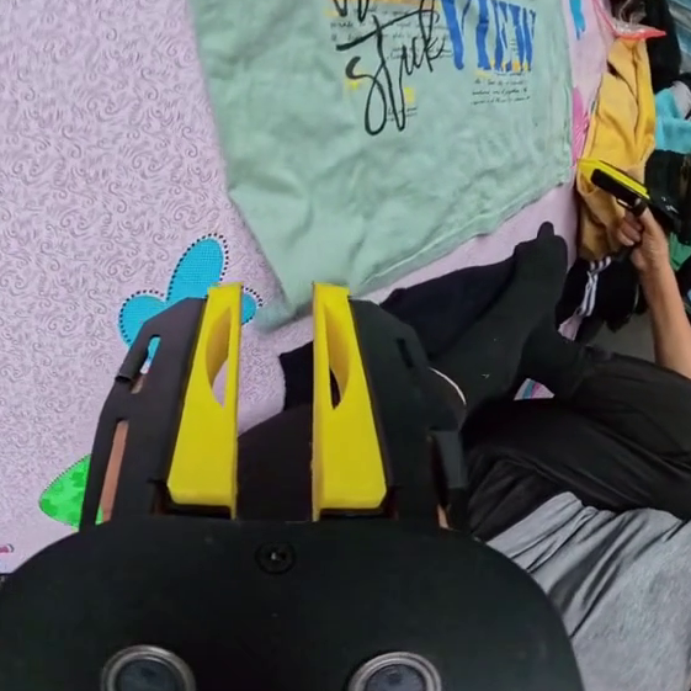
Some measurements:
[request] camera to the spot at pixel column 325, row 246 distance pls
(1) 39.1 cm (2) 61.9 cm (3) 98.0 cm (4) 24.7 cm
[reply] (4) 24.7 cm
[request] which is nearer, the spot at pixel column 32, row 70 or the spot at pixel column 143, row 224
(1) the spot at pixel column 32, row 70 (2) the spot at pixel column 143, row 224
[reply] (1) the spot at pixel column 32, row 70
[request] The spot at pixel column 404, row 116 is further than the spot at pixel column 160, row 269 by how much?
(1) 9.2 cm (2) 4.8 cm
[reply] (2) 4.8 cm
[request] how far away is the spot at pixel column 439, row 328 from the spot at pixel column 143, row 224
(1) 48.8 cm (2) 30.4 cm
[reply] (2) 30.4 cm
[request] Find the real distance, not the image one, between the spot at pixel column 404, row 116 and the spot at pixel column 325, row 246.
(1) 23.5 cm (2) 12.1 cm (3) 6.2 cm (4) 45.8 cm
[reply] (2) 12.1 cm
[request] When you look at this picture and think about how far things are from the camera, which would you say is nearer, the spot at pixel column 439, row 328 or the spot at pixel column 350, row 97?
(1) the spot at pixel column 439, row 328 (2) the spot at pixel column 350, row 97
[reply] (2) the spot at pixel column 350, row 97
[request] What is the distance between the spot at pixel column 160, row 269 and the spot at pixel column 32, row 70, measured point to point?
(1) 23.5 cm (2) 13.5 cm
[reply] (2) 13.5 cm
